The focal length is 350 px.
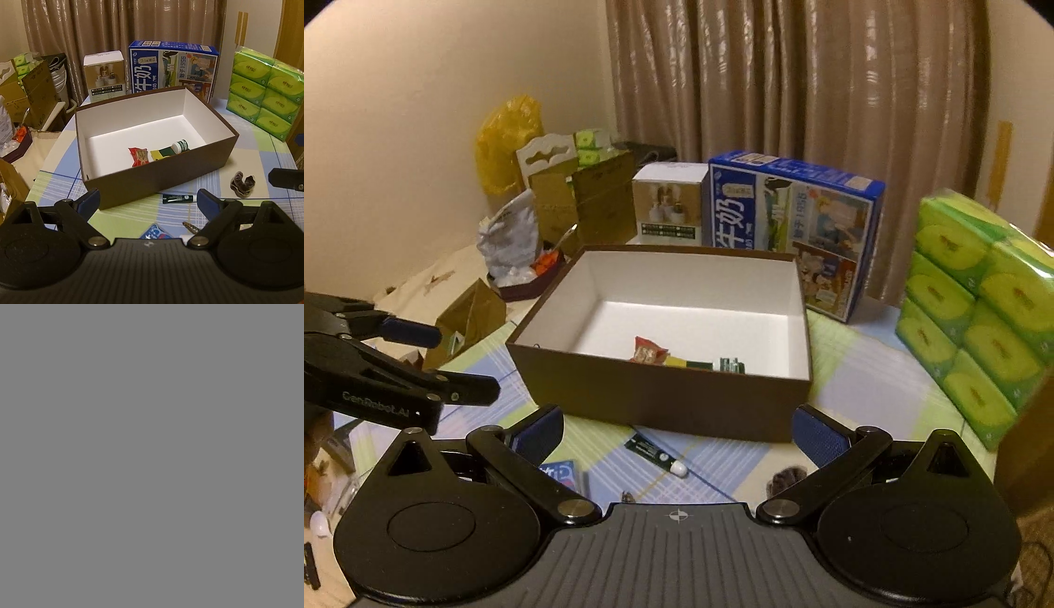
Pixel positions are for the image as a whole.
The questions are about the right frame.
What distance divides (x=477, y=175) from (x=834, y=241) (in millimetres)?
1654

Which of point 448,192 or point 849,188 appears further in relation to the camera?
point 448,192

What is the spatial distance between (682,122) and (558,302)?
53.94 inches

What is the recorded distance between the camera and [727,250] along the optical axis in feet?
1.659

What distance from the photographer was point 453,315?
2.953ft

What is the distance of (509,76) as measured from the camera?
1.252 metres

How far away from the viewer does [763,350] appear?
502mm

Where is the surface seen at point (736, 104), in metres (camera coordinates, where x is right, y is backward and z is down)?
(0.265, -1.314, -0.968)

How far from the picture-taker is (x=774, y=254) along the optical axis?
49.1cm

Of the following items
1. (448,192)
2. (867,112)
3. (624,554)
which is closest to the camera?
(624,554)

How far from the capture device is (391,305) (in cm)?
118.9

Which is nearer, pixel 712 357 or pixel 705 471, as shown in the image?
pixel 705 471

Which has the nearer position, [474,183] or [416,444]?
[416,444]

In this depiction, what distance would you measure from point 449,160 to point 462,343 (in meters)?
1.004

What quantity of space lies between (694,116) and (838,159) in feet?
2.263

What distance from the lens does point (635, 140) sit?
1.769 metres

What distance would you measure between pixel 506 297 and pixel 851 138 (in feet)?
4.735

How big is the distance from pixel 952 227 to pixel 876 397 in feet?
0.817

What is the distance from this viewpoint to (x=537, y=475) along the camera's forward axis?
0.220 ft

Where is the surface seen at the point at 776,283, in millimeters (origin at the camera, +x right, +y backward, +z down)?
(154, -522, -61)

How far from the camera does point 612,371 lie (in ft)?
1.165

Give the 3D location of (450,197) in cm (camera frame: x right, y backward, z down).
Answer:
(-109.4, -136.3, -61.6)

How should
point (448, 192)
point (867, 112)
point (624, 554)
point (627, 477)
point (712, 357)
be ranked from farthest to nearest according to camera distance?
1. point (448, 192)
2. point (867, 112)
3. point (712, 357)
4. point (627, 477)
5. point (624, 554)
